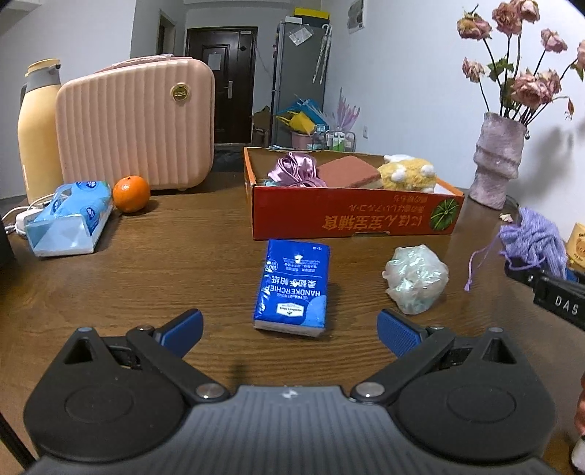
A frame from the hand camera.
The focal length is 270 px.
Q: Camera-to-pixel (461, 229) range?
(A) 42.6 cm
(B) 30.4 cm
A: A
Q: Which is closest to the camera between pixel (280, 258) and pixel (466, 155)?
(A) pixel (466, 155)
(B) pixel (280, 258)
A: B
Q: Please report the distance between the lens and pixel (221, 25).
(A) 331.3 cm
(B) 196.5 cm
(C) 69.1 cm
(D) 116.5 cm
A: A
Q: Which has the lower depth value, pixel (155, 353) or pixel (66, 262)?
(A) pixel (155, 353)
(B) pixel (66, 262)
A: A
Q: What's the depth of pixel (456, 349) in this frame?
(A) 13.9 cm
(B) 8.0 cm
(C) 4.6 cm
A: B
